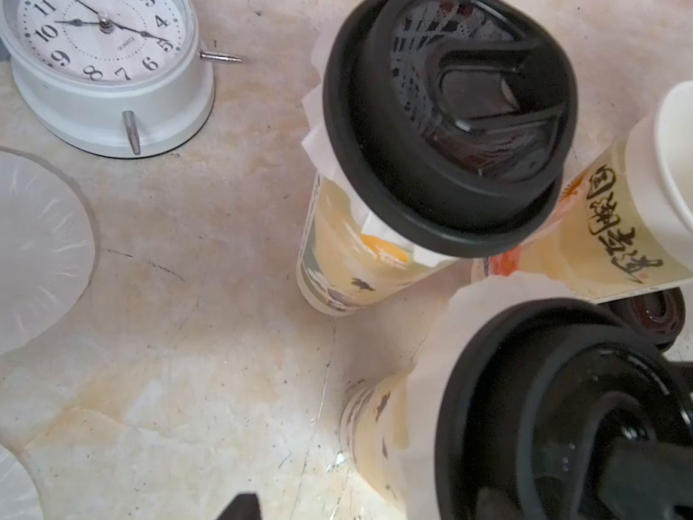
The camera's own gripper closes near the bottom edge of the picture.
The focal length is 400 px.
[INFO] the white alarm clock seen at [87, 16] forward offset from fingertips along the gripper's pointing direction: 9 inches.
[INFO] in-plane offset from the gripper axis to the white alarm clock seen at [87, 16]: Left by 7 inches and up by 4 inches.
